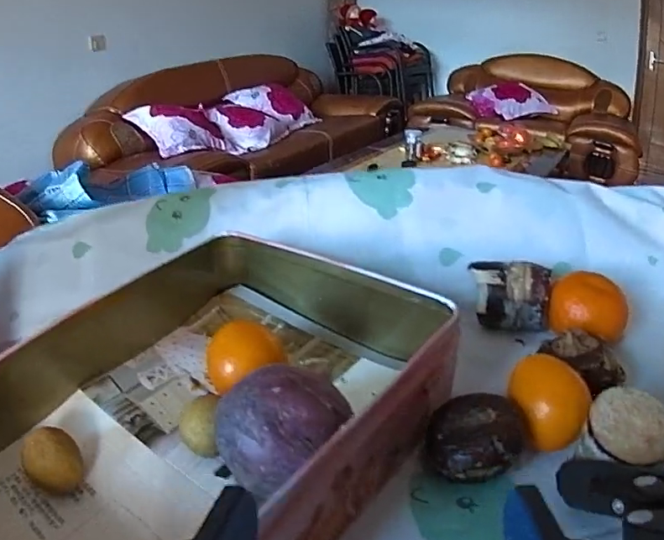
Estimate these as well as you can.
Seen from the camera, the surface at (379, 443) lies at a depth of 17.0 centimetres.
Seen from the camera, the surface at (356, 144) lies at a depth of 302.1 centimetres.
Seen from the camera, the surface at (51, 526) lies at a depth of 16.5 centimetres.
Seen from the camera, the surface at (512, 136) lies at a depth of 195.4 centimetres.
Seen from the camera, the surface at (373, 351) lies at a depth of 26.1 centimetres.
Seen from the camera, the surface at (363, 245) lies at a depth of 31.5 centimetres.
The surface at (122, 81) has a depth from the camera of 261.4 centimetres.
